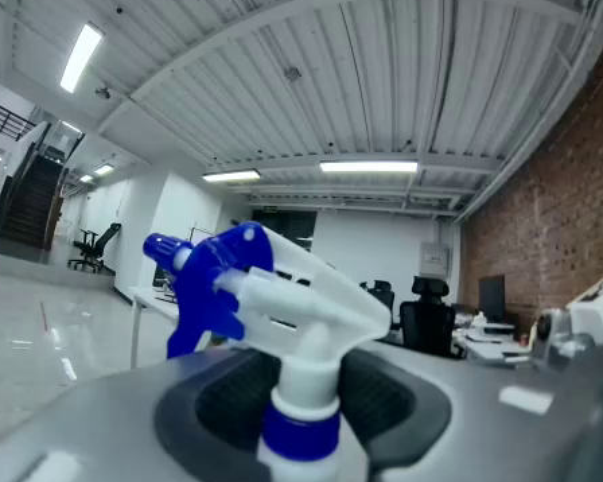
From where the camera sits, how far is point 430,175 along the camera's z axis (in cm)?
261.2

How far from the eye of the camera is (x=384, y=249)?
3.648 m

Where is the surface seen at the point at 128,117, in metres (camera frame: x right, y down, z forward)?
(-2.356, -1.685, 1.987)

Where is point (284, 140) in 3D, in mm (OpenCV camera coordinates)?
(-214, -1310, 2474)

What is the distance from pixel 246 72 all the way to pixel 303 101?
624mm

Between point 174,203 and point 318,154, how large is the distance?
2.408 meters

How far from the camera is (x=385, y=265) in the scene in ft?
11.737

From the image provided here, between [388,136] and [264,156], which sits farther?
[264,156]

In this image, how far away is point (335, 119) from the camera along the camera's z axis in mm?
1994

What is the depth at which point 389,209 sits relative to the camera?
11.407ft

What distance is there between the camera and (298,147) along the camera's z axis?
257.9 cm

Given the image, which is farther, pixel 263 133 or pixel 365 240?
pixel 365 240

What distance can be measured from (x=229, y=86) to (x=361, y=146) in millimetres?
1666

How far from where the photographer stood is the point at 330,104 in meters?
1.808

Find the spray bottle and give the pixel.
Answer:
[265,283]

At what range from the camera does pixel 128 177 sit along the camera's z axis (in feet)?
10.546

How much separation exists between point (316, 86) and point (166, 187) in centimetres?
264.4

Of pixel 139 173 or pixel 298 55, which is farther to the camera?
pixel 139 173
